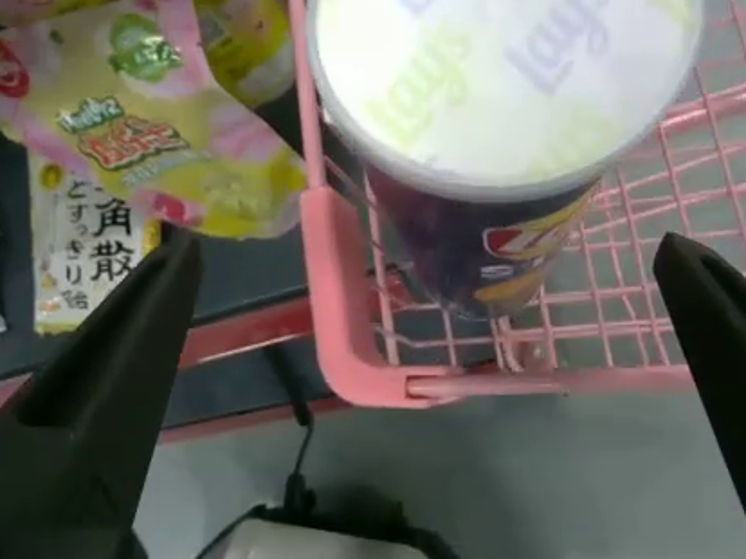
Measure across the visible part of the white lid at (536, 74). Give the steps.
Physical size ≈ 6.0 cm
Edges: (316, 74), (685, 74)
Apparent size = 685 - 316 = 369 px
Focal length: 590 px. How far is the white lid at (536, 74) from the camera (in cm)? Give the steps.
Depth = focal length · physical size / apparent size = 590 · 6.0 / 369 = 9.6 cm
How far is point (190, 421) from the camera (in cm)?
93.7
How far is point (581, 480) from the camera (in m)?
0.835
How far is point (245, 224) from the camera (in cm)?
43.8
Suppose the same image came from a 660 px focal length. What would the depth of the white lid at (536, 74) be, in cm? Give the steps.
Depth = focal length · physical size / apparent size = 660 · 6.0 / 369 = 10.7 cm
